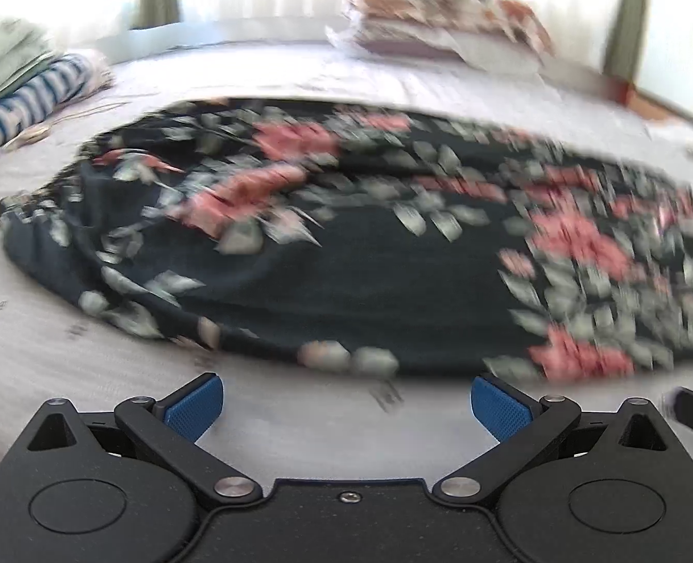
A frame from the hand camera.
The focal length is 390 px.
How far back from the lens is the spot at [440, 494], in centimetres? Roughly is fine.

Approx. 6 cm

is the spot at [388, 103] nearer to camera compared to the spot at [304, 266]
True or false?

False

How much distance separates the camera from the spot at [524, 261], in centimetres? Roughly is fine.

Approx. 26 cm

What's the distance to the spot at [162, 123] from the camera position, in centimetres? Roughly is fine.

Approx. 40 cm

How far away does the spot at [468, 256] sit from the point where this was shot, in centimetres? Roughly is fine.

Approx. 26 cm

